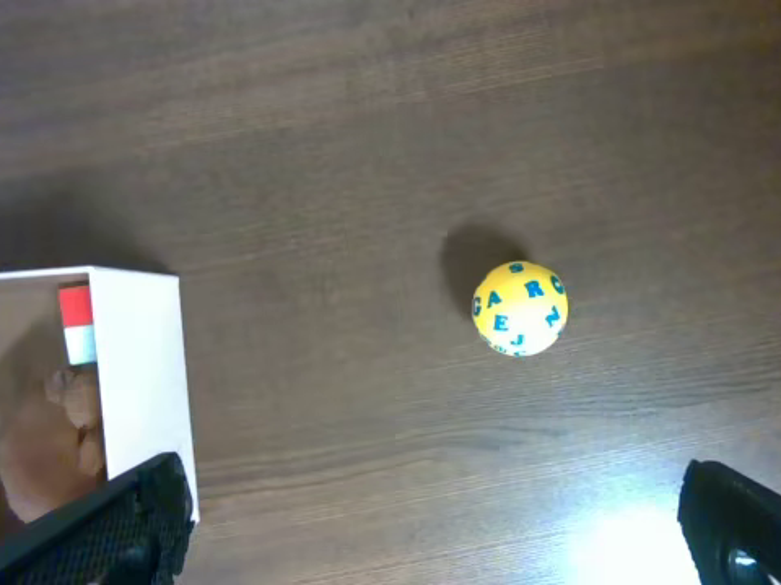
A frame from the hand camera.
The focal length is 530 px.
[INFO] the brown toy forward distance from tips along the gripper's axis: 185 mm
[INFO] distance from fingertips to the ball: 258 mm
[INFO] end effector lateral offset to the brown toy: Left: 248 mm
